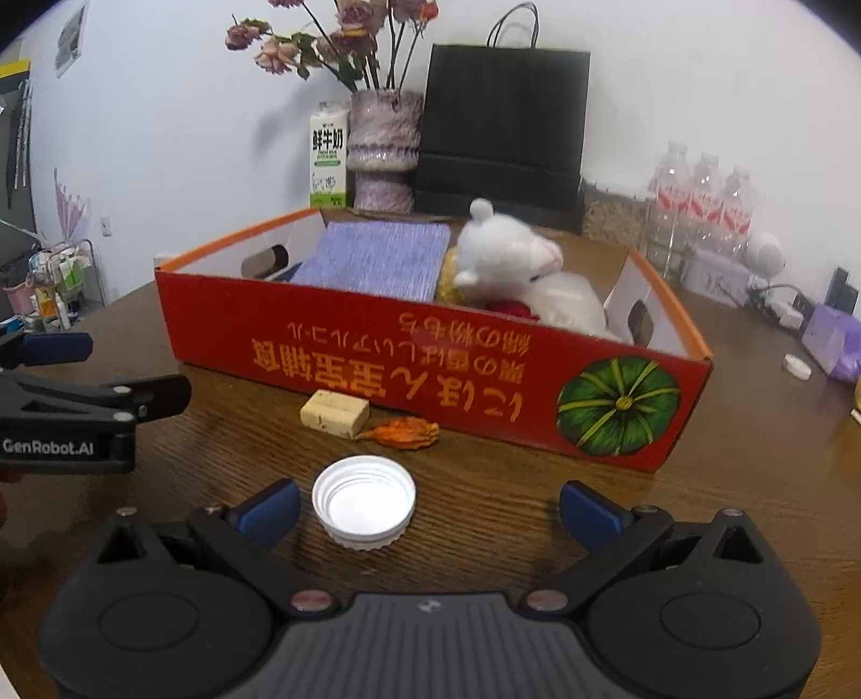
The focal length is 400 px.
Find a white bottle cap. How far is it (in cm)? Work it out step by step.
Pixel: (364, 501)
Edges: (312, 507), (416, 497)
Apparent size = sqrt((416 - 312)^2 + (507 - 497)^2) = 104 px
Actual size ≈ 4.1 cm
Depth = focal length * actual size / apparent size = 400 * 4.1 / 104 = 15.8 cm
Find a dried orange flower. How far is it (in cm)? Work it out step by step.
Pixel: (404, 432)
Edges: (360, 433), (439, 433)
Apparent size = 439 - 360 = 79 px
Actual size ≈ 4.0 cm
Depth = focal length * actual size / apparent size = 400 * 4.0 / 79 = 20.3 cm
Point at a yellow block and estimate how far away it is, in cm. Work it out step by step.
Pixel: (335, 413)
Edges: (302, 406), (365, 421)
Apparent size = sqrt((365 - 302)^2 + (421 - 406)^2) = 65 px
Actual size ≈ 3.5 cm
Depth = focal length * actual size / apparent size = 400 * 3.5 / 65 = 21.5 cm
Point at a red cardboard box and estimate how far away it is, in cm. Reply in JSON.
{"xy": [409, 366], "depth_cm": 19.4}
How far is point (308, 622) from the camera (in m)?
0.051
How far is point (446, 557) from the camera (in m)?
0.151
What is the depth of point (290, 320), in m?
0.199
